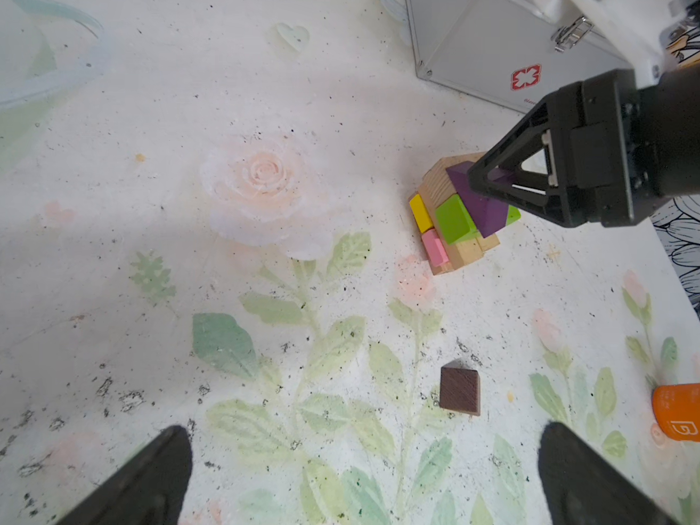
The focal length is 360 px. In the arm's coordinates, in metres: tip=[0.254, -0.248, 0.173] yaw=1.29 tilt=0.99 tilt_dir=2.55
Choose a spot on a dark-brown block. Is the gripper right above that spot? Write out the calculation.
Dark-brown block: at (460, 381)
Where the gripper would land: (256, 440)
Error right in the picture ~ 0.152 m
Error up in the picture ~ 0.037 m
Picture right, in the arm's axes = (cos(yaw), sin(yaw)) = (cos(1.29), sin(1.29)) = (0.277, 0.961)
Picture up, in the arm's axes = (-sin(yaw), cos(yaw)) = (-0.961, 0.277)
Move = error right * picture right + error up * picture up = 0.152 * (0.277, 0.961) + 0.037 * (-0.961, 0.277) = (0.007, 0.156) m
New position = tip + move = (0.254, -0.248) + (0.007, 0.156) = (0.261, -0.092) m
Distance to move = sqrt(0.007**2 + 0.156**2) = 0.156 m
Lined up (within 0.02 m)? 0.156 >= 0.02, so no
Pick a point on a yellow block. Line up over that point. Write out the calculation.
Yellow block: at (424, 224)
Where the gripper would land: (256, 440)
Error right in the picture ~ 0.118 m
Error up in the picture ~ 0.156 m
Picture right, in the arm's axes = (cos(yaw), sin(yaw)) = (cos(1.29), sin(1.29)) = (0.277, 0.961)
Picture up, in the arm's axes = (-sin(yaw), cos(yaw)) = (-0.961, 0.277)
Move = error right * picture right + error up * picture up = 0.118 * (0.277, 0.961) + 0.156 * (-0.961, 0.277) = (-0.117, 0.157) m
New position = tip + move = (0.254, -0.248) + (-0.117, 0.157) = (0.137, -0.091) m
Distance to move = sqrt((-0.117)**2 + 0.157**2) = 0.196 m
Lined up before the move (within 0.02 m)? 0.196 >= 0.02, so no
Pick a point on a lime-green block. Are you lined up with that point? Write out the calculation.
Lime-green block: at (456, 224)
Where the gripper would land: (256, 440)
Error right in the picture ~ 0.122 m
Error up in the picture ~ 0.137 m
Picture right, in the arm's axes = (cos(yaw), sin(yaw)) = (cos(1.29), sin(1.29)) = (0.277, 0.961)
Picture up, in the arm's axes = (-sin(yaw), cos(yaw)) = (-0.961, 0.277)
Move = error right * picture right + error up * picture up = 0.122 * (0.277, 0.961) + 0.137 * (-0.961, 0.277) = (-0.098, 0.155) m
New position = tip + move = (0.254, -0.248) + (-0.098, 0.155) = (0.156, -0.093) m
Distance to move = sqrt((-0.098)**2 + 0.155**2) = 0.183 m
Lined up (within 0.02 m)? 0.183 >= 0.02, so no
